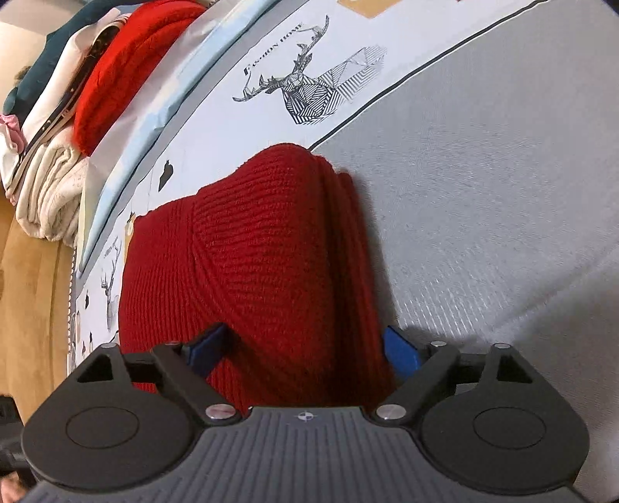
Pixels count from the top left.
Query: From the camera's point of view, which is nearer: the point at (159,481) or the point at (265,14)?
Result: The point at (159,481).
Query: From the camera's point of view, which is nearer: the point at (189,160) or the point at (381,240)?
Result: The point at (381,240).
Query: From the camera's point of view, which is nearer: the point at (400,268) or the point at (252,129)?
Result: The point at (400,268).
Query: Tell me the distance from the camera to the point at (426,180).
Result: 18.1 centimetres.
